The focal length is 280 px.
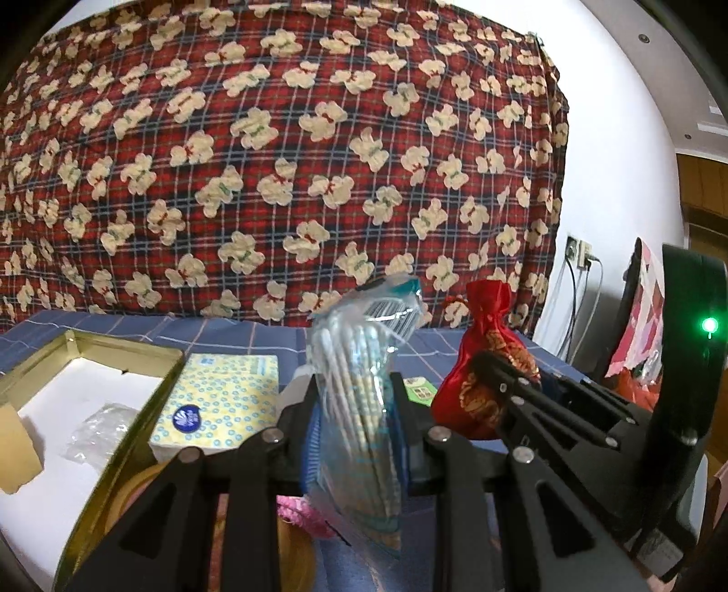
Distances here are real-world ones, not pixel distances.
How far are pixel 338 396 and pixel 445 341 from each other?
17.98 inches

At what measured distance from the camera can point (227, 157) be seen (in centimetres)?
34.9

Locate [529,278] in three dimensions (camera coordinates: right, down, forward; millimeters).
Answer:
(431, -82, 593)

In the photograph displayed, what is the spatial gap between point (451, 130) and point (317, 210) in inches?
12.55

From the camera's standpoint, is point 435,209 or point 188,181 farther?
point 435,209

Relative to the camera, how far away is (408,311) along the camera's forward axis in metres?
0.118

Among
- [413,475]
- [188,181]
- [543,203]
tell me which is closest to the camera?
[413,475]

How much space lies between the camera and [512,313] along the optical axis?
64.1cm

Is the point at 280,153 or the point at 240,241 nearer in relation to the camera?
the point at 280,153

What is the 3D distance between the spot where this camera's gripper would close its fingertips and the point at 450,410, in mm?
79

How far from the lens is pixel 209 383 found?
198 mm

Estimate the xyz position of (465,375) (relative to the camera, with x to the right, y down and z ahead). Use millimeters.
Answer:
(72, 42, 170)

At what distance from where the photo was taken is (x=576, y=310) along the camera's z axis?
27.35 inches

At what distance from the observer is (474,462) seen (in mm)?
63

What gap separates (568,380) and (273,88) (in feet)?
1.714

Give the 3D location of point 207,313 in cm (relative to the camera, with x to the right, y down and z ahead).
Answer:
(-26.2, 0.4, 44.3)

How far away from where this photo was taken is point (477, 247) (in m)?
0.536

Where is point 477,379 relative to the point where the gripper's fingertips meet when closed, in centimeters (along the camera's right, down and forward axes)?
(7.8, 0.9, 3.2)

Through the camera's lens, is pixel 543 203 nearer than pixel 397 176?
No

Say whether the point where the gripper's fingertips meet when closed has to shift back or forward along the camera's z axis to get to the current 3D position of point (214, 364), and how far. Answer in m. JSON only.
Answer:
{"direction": "forward", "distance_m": 0.097}

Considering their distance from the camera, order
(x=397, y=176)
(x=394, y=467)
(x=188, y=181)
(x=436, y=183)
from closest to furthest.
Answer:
(x=394, y=467), (x=188, y=181), (x=397, y=176), (x=436, y=183)

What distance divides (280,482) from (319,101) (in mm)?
484

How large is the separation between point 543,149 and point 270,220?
667mm

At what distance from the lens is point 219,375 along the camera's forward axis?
0.691 ft

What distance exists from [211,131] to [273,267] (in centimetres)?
25.6

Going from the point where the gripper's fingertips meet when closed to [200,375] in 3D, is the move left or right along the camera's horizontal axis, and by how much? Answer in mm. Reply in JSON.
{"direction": "left", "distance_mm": 131}

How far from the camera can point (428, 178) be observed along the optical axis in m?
0.475
